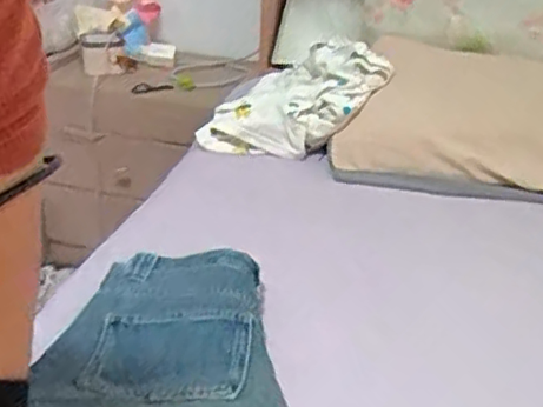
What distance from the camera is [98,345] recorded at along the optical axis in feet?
2.039

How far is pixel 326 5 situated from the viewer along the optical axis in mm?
1311

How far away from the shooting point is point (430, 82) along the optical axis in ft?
3.773

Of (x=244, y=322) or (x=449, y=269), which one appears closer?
(x=244, y=322)

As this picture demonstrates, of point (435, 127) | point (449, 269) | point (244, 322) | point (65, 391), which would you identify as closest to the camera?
point (65, 391)

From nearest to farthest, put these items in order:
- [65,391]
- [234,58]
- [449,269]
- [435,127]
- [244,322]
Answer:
[65,391]
[244,322]
[449,269]
[435,127]
[234,58]

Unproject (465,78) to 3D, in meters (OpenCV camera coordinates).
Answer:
(0.305, -0.197, 1.112)

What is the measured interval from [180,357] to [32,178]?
0.263 m

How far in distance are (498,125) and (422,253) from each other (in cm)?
22.8

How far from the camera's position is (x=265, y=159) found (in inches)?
42.65

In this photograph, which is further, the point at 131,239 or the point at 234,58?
the point at 234,58

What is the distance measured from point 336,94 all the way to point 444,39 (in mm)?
260

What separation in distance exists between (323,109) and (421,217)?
0.214m

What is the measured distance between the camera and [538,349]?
3.089 ft

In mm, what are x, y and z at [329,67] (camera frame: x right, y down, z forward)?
(94, -222, 1162)

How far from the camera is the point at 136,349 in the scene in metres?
0.625

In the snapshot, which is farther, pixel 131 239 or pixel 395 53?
pixel 395 53

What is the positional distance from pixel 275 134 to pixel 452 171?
26.6cm

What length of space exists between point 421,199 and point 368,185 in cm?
8.0

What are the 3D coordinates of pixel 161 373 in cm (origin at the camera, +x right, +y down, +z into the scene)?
(-9.1, 14.2, 59.5)

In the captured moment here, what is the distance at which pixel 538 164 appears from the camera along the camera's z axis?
1.013 metres

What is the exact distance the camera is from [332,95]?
3.564 feet

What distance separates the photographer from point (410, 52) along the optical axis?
1193 mm
